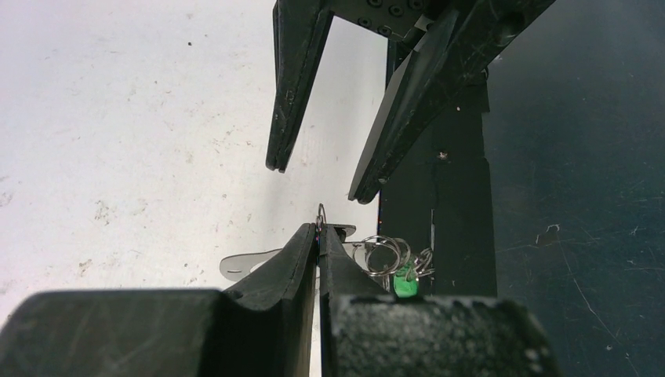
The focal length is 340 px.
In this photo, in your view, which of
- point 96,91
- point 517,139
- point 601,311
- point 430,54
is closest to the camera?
point 430,54

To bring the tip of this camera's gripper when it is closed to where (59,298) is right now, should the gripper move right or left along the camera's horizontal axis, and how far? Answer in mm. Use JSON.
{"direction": "left", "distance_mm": 22}

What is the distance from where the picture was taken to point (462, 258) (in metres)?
0.38

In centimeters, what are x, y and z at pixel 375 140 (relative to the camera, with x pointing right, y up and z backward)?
(1.8, 2.1, -14.0)

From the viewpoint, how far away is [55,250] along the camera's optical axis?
0.42 meters

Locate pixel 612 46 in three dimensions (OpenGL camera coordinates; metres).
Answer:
(0.396, 0.205, -0.471)

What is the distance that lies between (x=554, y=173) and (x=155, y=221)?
0.50 m

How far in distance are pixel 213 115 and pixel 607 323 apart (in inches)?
20.84

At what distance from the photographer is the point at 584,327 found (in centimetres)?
35.1

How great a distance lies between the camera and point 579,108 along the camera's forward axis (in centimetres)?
44.0

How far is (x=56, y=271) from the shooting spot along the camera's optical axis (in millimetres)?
410

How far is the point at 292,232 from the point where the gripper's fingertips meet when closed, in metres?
0.26

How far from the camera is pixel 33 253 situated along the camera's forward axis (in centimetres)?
42.0

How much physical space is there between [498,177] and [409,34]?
0.32m

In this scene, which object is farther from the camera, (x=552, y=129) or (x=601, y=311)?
(x=552, y=129)

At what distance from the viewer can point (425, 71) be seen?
0.385 feet

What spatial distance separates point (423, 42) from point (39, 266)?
0.51 metres

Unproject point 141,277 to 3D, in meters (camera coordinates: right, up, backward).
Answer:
(-0.225, -0.101, -0.400)

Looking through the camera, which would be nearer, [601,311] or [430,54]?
[430,54]

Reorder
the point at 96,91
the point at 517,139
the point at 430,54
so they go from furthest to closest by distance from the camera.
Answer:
the point at 96,91 > the point at 517,139 > the point at 430,54

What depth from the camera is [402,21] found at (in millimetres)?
142

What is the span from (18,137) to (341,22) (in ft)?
1.64

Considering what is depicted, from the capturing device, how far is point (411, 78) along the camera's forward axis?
12.6 centimetres

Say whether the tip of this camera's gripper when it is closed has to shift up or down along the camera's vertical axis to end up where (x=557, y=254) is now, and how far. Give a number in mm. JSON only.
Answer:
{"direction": "down", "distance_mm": 52}

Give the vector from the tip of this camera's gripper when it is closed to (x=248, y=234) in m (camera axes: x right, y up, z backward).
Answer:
(-0.093, -0.033, -0.261)

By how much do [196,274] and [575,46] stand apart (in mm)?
594
